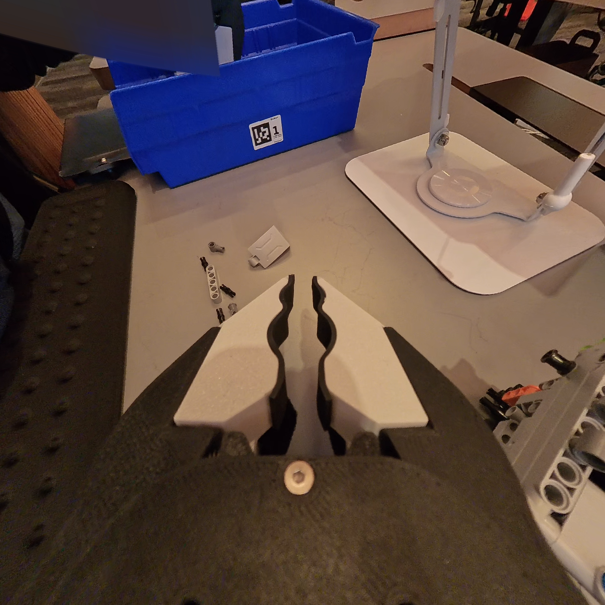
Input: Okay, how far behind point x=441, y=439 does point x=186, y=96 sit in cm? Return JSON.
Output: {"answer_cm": 18.6}
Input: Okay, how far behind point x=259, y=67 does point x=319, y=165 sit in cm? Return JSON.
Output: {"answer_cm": 6.9}
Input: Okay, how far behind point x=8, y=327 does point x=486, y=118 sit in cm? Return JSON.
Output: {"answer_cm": 15.0}
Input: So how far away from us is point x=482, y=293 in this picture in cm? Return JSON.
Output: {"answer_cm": 20.9}
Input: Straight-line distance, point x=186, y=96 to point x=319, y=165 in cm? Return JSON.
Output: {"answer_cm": 15.7}
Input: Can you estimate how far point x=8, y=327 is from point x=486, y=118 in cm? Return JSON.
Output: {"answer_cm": 57.7}
